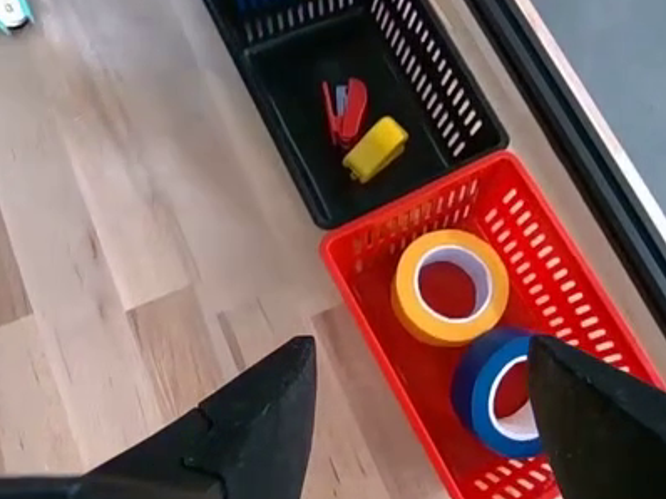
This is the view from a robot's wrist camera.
What's the actual width across the yellow tape roll at [455, 246] in millimetres? Digits only.
Answer: 62
Looking at this photo, what's the depth of the yellow tape roll at [455, 246] in millimetres? Digits only.
Answer: 294
How much distance separates the camera from the blue tape roll at [496, 352] in millimetres? Digits only.
Answer: 261
